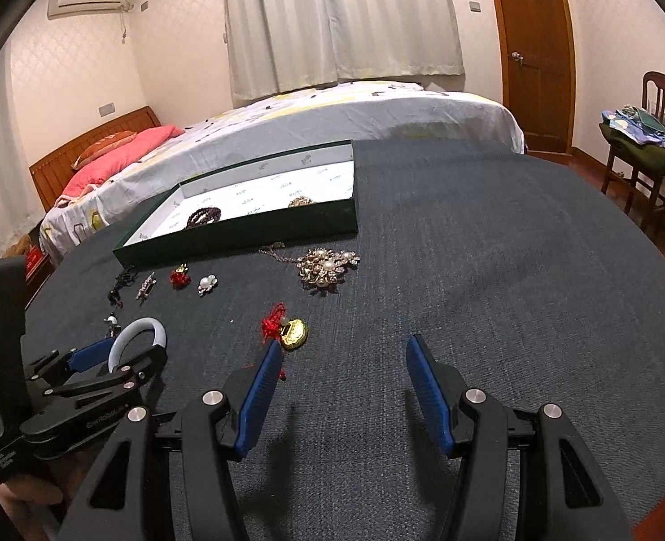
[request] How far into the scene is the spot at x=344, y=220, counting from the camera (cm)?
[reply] 24.6 cm.
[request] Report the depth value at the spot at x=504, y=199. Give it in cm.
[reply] 25.6 cm.
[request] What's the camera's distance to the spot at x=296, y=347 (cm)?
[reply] 17.0 cm.
